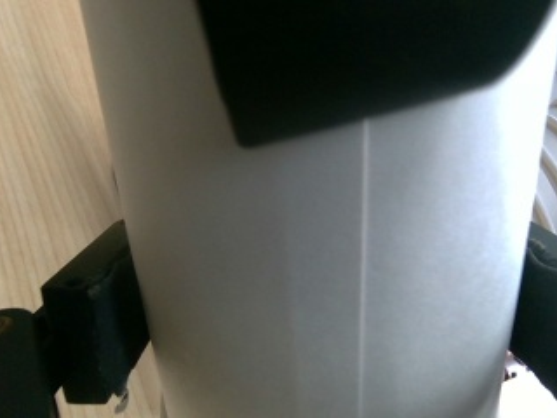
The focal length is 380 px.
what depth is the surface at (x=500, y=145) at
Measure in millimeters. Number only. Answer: 50
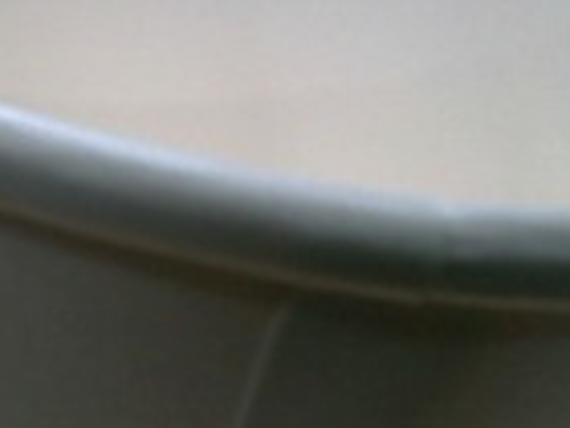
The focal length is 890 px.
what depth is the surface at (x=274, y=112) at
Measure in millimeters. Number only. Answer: 114
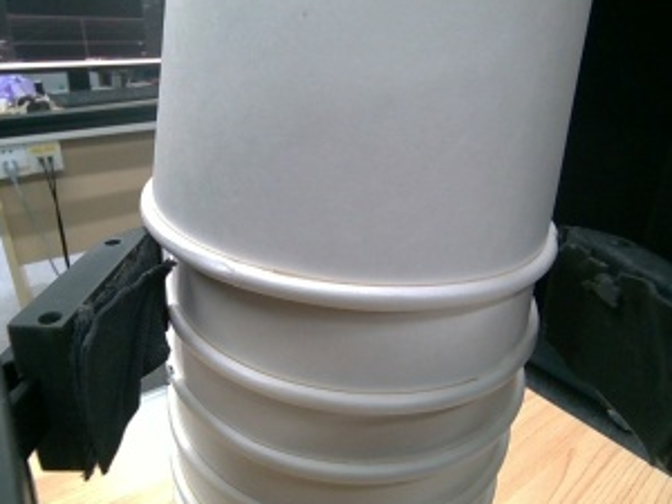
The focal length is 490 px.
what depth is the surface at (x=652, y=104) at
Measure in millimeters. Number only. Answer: 952
